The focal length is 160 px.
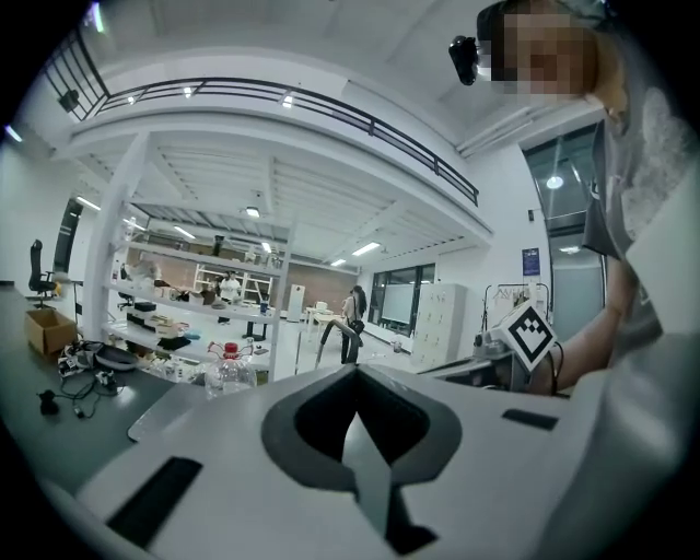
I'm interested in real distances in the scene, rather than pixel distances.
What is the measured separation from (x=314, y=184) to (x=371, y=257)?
3080 mm

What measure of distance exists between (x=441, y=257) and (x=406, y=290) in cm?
157.1

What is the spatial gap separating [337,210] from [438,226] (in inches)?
76.68

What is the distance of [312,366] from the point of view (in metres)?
2.634

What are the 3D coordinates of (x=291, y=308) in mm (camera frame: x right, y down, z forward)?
(-2064, 907, 5281)

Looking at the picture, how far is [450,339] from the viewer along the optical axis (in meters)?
2.709

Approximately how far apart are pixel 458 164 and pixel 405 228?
6.713ft

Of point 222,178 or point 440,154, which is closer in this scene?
point 222,178

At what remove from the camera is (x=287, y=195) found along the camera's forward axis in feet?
8.372

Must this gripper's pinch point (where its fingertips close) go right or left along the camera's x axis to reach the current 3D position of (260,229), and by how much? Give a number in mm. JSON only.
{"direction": "left", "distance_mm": 985}

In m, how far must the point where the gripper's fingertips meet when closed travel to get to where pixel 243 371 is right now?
0.783

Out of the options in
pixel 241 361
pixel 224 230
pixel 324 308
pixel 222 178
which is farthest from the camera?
pixel 324 308

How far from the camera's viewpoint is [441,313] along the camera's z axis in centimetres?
294.5

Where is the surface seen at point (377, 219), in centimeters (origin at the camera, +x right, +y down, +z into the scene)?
(44.5, -114.3, 288.9)

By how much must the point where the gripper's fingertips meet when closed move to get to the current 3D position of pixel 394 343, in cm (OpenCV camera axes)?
(111.1, 165.4, 420.2)

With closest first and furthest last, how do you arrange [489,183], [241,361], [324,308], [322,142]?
[241,361]
[322,142]
[489,183]
[324,308]

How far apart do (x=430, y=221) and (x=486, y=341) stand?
310.0 centimetres

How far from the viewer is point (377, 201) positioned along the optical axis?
2.488 metres

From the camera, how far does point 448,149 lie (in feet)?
9.186

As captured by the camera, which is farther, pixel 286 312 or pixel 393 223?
pixel 286 312

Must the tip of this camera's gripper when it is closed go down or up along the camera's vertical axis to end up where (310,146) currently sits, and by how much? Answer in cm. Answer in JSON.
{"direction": "up", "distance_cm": 139.1}

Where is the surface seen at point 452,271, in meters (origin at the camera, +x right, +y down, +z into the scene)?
(2.162, -0.221, 3.310)

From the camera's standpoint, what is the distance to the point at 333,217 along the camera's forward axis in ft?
10.356

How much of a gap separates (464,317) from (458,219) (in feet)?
6.250

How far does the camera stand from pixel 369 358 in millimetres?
3481

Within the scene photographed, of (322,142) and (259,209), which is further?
(259,209)

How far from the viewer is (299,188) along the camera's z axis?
7.738 feet
